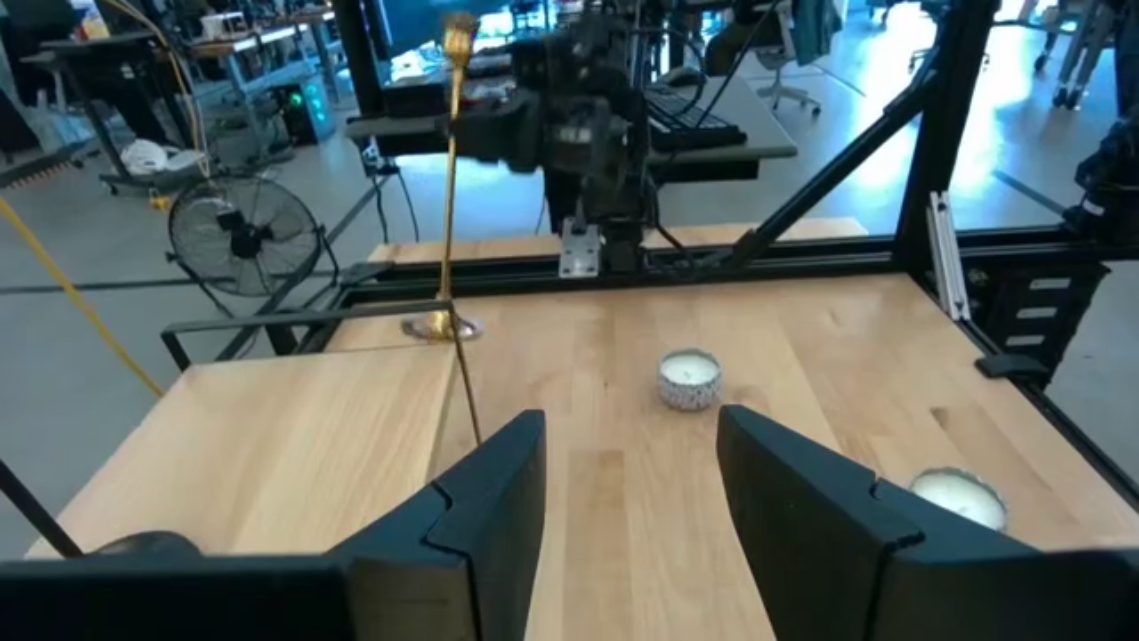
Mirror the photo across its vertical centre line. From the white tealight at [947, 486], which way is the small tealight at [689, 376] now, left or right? right
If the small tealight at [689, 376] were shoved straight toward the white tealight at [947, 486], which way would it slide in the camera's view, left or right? right
